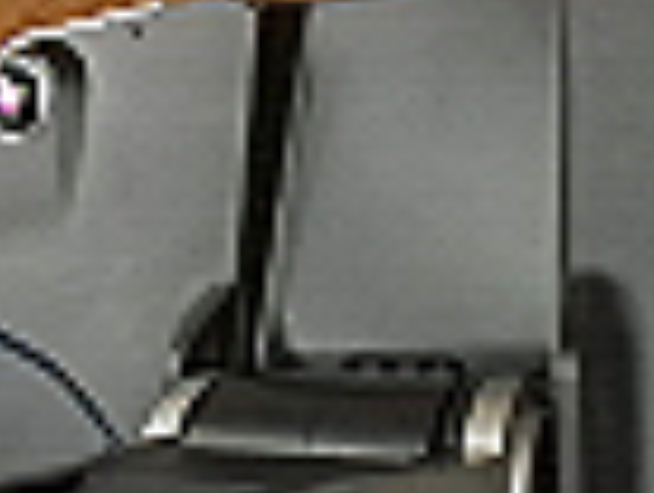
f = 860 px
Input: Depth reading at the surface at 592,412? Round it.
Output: approximately 0.37 metres
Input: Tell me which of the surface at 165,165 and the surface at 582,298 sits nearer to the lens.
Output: the surface at 582,298
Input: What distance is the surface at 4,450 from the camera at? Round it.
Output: approximately 0.54 metres
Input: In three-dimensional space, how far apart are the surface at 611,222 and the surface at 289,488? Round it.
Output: approximately 0.22 metres
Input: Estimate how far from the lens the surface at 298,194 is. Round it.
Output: approximately 0.52 metres
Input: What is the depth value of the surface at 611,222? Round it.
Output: approximately 0.39 metres
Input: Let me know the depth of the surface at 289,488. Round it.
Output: approximately 0.24 metres
